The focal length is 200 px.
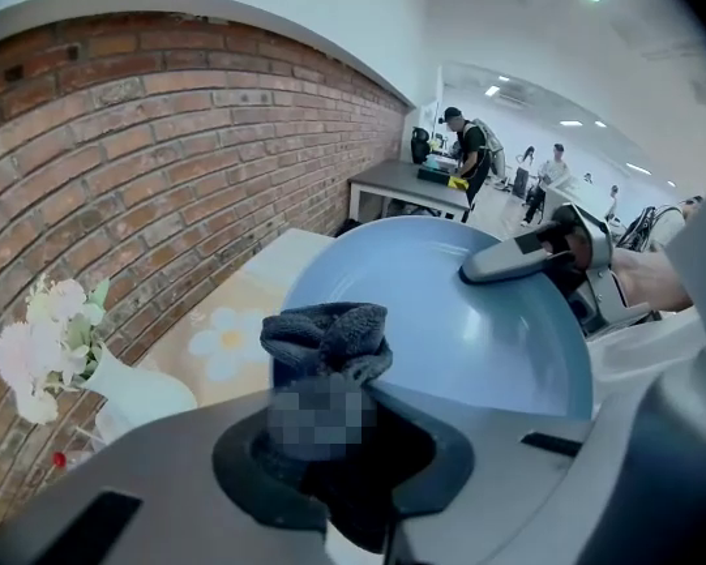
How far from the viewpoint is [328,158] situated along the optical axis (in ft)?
3.380

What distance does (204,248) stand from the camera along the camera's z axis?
0.528 metres

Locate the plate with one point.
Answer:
[470,333]

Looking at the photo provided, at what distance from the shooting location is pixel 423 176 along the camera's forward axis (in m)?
1.536

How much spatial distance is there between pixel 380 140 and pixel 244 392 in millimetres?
2250

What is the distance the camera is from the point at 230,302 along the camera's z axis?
1.454ft

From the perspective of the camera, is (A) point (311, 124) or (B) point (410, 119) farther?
(B) point (410, 119)

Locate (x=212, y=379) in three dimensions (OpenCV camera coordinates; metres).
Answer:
(-0.270, 0.188, 0.303)

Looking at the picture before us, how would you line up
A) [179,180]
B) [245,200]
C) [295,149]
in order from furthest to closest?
[295,149]
[245,200]
[179,180]

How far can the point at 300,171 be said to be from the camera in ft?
2.790

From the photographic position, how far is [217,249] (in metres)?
0.580

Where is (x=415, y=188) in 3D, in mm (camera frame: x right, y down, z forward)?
(454, -672, 1320)

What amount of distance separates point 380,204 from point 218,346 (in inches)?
104.55

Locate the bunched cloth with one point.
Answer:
(325,341)

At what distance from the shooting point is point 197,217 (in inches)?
18.60

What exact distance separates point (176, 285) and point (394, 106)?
8.719 ft

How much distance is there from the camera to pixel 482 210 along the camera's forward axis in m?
3.548

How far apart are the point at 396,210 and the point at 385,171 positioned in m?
1.361

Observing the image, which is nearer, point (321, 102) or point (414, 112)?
point (321, 102)
